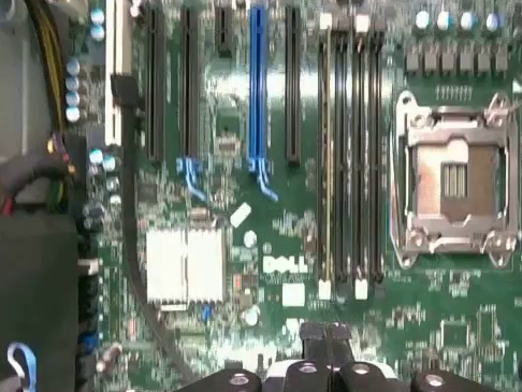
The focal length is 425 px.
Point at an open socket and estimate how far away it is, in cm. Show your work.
Position in the image: (455, 179)
Edge pixels: (454, 106), (454, 251)
Size in the image = 251 - 106 = 145 px
Actual size ≈ 8.5 cm
Depth = focal length × actual size / size in the image = 425 × 8.5 / 145 = 24.9 cm
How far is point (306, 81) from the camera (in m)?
0.252
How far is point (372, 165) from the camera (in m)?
0.251
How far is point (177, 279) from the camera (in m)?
0.245
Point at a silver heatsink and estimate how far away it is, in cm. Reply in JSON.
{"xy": [185, 262], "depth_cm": 24.6}
